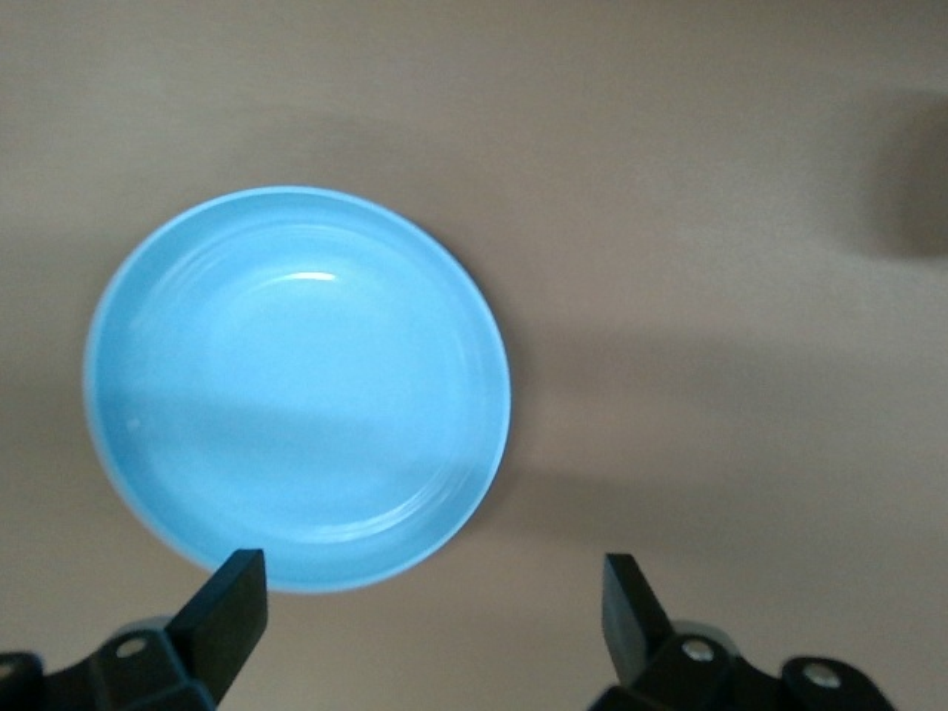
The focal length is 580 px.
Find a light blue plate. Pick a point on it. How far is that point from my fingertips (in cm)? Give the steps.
Where the fingertips would meet: pixel (440, 566), depth ≈ 16.4 cm
Light blue plate: pixel (298, 378), depth ≈ 28.4 cm
Ahead = object depth - fingertip depth = 28.4 - 16.4 = 12.0 cm
Right of the fingertips ≈ -7.8 cm
Down from the fingertips ≈ -5.0 cm
Straight-line distance = √(ahead² + right² + down²) = √(12.0² + (-7.8)² + (-5.0)²) = 15.2 cm
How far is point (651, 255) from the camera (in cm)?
28.2
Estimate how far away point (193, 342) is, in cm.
27.8
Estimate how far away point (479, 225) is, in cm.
27.8
